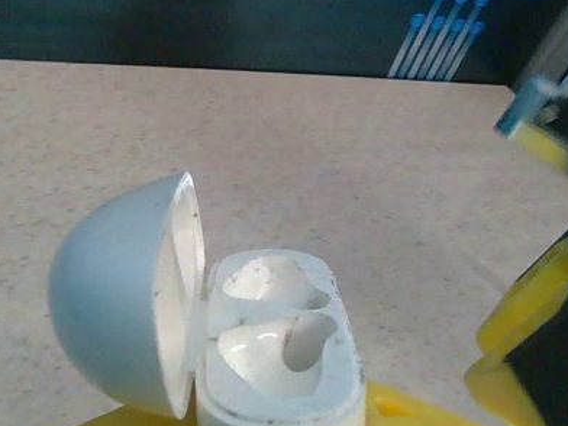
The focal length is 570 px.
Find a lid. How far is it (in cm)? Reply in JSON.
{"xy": [129, 270], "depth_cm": 6.2}
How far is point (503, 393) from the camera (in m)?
0.20
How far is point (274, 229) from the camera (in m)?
0.49
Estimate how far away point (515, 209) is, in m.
0.63
